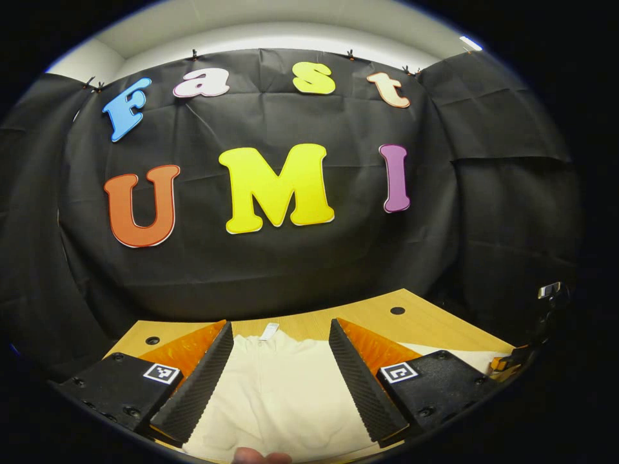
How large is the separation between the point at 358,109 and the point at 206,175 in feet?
2.031

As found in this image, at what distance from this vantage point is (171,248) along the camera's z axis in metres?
0.564

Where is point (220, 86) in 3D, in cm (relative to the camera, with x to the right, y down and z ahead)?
(-29.0, -59.7, 50.6)

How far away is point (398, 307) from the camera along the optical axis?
27.51 inches

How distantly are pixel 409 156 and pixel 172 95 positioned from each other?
0.950 meters

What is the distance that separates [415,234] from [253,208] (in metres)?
0.657

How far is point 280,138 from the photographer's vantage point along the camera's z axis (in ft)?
1.983

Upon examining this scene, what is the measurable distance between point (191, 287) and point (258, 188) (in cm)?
44.7

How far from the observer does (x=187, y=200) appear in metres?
0.557

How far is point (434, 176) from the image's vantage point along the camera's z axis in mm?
772

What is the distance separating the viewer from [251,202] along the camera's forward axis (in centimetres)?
61.2

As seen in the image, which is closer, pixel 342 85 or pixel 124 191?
pixel 124 191

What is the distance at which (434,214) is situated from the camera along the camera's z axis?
2.643 feet

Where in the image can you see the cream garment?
(278, 399)

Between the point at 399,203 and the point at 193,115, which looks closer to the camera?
the point at 193,115

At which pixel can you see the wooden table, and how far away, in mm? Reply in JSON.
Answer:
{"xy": [423, 328], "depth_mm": 540}

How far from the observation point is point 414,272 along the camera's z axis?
2.758ft

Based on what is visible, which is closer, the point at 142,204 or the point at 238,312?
the point at 142,204

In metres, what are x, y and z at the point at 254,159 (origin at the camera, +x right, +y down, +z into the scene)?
(-0.167, -0.259, 0.591)
